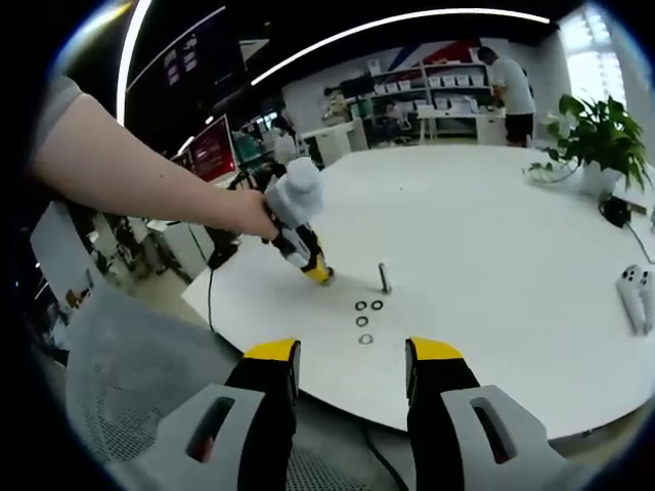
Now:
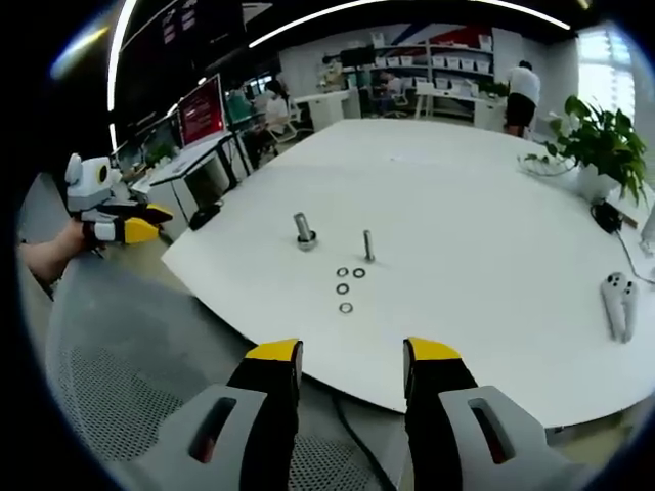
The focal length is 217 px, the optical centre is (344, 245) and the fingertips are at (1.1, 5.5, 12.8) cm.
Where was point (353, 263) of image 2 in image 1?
[371, 296]
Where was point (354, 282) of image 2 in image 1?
[373, 314]
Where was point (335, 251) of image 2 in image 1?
[352, 285]
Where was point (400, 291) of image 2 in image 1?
[418, 318]
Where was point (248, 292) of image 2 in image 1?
[269, 328]
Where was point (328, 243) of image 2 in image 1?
[345, 278]
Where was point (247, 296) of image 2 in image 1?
[268, 332]
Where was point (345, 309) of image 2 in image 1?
[365, 340]
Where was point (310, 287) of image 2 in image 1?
[330, 322]
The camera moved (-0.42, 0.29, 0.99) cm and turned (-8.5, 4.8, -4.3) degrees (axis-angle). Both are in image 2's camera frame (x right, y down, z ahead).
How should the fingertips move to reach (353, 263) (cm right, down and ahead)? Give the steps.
Same point in image 1: (371, 296)
Lens distortion: small
Without the rotation = (371, 296) rotated by (8.5, -4.8, 4.3) degrees = (350, 264)
Shift in x = 350 - 353 = -3 px, too small to triangulate
Depth ≈ 34.0 cm
Right of the camera ≈ 1.5 cm
Down from the camera ≈ 2.7 cm
From the fingertips = (right, down, depth) - fingertips = (1.5, 2.7, 34.0) - (1.1, 5.5, 12.8) = (0.4, -2.8, 21.2) cm
Between the fingers? no
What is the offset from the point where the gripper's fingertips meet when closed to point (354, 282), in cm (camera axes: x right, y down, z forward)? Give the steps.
Same point in image 1: (373, 314)
Lens distortion: small
Without the rotation = (373, 314) rotated by (8.5, -4.8, 4.3) degrees = (350, 281)
Shift in x = 350 - 354 = -4 px, too small to triangulate
Depth ≈ 31.2 cm
Right of the camera = (x - centre x) * depth / focal length = (354 - 344) * 31.2 / 217 = 1.4 cm
Down from the camera = (y - centre y) * depth / focal length = (282 - 245) * 31.2 / 217 = 5.3 cm
From the fingertips = (right, down, depth) - fingertips = (1.4, 5.3, 31.2) - (1.1, 5.5, 12.8) = (0.3, -0.2, 18.4) cm
Between the fingers? no
